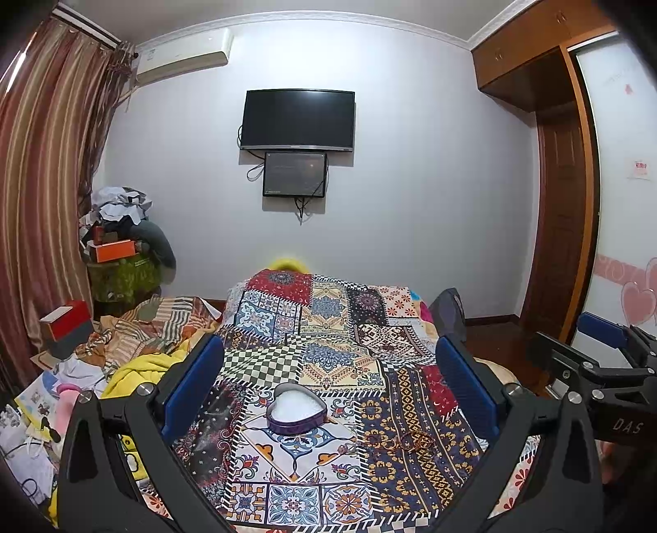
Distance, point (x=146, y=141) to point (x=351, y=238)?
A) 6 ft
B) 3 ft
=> A) 6 ft
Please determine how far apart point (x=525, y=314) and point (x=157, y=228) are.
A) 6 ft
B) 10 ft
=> B) 10 ft
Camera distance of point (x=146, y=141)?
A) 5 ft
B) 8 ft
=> A) 5 ft
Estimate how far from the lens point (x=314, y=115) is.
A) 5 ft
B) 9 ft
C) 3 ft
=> A) 5 ft
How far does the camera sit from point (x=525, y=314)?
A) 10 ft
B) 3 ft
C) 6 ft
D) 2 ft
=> C) 6 ft
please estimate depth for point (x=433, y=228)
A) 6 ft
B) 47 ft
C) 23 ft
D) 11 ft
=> A) 6 ft
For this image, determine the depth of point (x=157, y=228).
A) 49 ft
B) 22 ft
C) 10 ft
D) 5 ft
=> D) 5 ft
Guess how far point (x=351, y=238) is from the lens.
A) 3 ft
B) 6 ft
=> B) 6 ft
